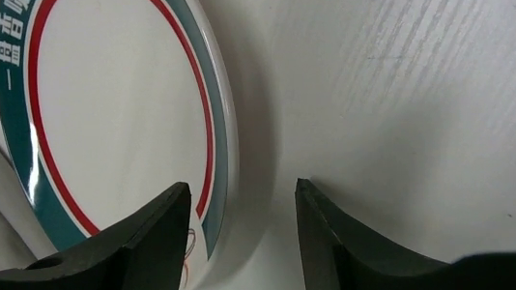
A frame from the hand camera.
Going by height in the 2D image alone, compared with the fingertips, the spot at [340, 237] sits lower.
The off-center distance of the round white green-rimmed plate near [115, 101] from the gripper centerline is 74 mm left.
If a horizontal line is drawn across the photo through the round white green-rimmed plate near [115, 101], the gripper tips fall below it.
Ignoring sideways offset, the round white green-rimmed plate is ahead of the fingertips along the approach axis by 73 mm.
